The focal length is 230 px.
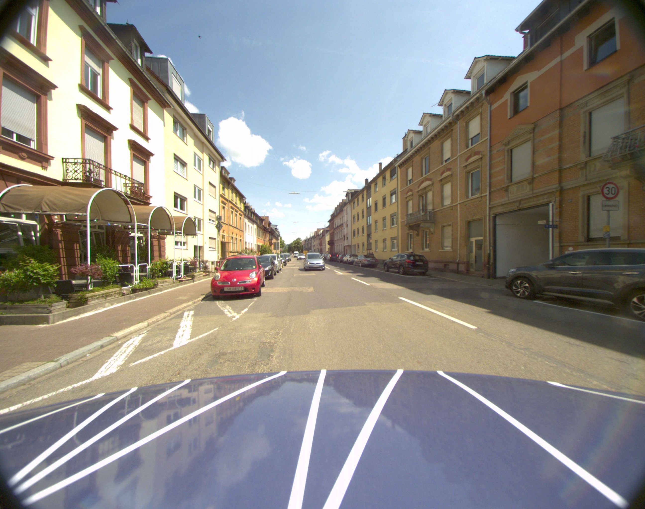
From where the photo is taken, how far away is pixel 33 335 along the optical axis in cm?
474

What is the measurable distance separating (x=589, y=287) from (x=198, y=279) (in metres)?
15.3

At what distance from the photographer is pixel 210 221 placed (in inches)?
897

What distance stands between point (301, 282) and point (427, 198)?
1401 cm

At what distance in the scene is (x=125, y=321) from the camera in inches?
224

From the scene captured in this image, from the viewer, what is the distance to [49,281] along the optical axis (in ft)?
17.1

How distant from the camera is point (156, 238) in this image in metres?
13.2

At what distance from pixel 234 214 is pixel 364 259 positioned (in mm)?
18053

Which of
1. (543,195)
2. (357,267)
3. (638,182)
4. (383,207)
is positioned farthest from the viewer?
(383,207)

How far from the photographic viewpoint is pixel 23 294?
514 cm

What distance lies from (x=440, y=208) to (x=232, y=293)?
16.7 metres

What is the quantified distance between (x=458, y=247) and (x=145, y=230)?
18.6 metres

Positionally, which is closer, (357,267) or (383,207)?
(357,267)

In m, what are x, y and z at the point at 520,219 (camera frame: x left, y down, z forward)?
(-11.28, -2.18, 12.97)

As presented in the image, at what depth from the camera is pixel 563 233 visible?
9695 millimetres

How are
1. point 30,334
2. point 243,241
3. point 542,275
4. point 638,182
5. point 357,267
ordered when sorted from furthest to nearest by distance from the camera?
point 243,241 > point 357,267 > point 638,182 > point 542,275 > point 30,334

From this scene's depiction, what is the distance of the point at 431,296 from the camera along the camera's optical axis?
8128 mm

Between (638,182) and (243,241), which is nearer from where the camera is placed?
(638,182)

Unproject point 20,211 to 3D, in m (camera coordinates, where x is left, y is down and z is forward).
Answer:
(8.31, -1.24, 6.19)

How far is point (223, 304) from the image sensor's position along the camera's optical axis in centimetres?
771

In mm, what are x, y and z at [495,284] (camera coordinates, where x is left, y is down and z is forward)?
(-8942, 1415, 11791)

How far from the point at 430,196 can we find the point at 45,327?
71.9ft

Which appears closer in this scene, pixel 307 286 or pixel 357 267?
pixel 307 286
